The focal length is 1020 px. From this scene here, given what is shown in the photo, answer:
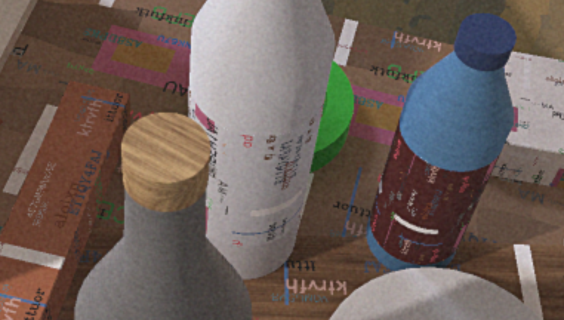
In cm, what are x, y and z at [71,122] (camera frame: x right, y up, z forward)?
(-14.1, 2.5, 67.9)

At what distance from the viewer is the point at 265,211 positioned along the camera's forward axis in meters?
0.601

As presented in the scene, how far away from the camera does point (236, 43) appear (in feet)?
1.656

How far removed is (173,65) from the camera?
0.768 metres

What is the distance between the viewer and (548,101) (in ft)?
2.402

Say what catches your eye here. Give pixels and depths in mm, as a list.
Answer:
- bottle (444, 148): 570 mm

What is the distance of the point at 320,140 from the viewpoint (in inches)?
27.87

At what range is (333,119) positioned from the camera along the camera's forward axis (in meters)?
0.721

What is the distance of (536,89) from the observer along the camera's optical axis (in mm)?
738

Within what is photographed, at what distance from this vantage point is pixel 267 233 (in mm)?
622
